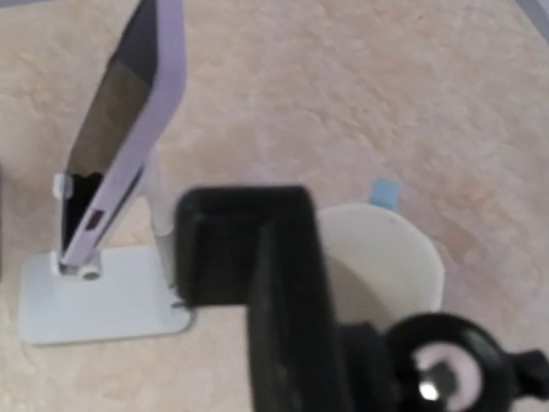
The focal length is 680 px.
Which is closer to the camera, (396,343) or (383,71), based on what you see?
(396,343)

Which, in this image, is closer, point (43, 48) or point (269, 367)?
point (269, 367)

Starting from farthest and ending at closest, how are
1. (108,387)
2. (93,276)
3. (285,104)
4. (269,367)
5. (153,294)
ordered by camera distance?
(285,104)
(153,294)
(108,387)
(93,276)
(269,367)

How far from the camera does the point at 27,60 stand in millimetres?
566

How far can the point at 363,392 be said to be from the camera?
10.3cm

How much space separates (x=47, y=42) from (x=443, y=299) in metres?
0.401

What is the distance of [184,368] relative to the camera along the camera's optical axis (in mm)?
417

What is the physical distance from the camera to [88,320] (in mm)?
423

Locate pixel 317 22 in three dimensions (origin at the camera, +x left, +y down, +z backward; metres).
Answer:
(-0.040, -0.172, -0.621)

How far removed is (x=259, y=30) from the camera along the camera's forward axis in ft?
1.994

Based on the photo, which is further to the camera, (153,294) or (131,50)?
(153,294)

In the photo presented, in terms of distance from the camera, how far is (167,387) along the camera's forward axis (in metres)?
0.409

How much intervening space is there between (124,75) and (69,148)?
0.772ft

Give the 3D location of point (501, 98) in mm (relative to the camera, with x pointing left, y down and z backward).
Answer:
(-201, -95, -579)

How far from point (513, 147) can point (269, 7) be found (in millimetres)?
260

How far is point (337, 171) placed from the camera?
517mm

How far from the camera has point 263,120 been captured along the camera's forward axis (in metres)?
0.542

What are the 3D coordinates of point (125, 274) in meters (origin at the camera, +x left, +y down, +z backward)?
(0.098, 0.045, -0.444)

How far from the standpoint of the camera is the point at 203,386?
16.17 inches

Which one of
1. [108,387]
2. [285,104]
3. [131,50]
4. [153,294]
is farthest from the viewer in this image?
[285,104]

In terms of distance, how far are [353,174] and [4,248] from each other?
0.262 metres

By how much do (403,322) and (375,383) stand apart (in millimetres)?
21

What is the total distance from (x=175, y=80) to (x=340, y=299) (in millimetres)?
212
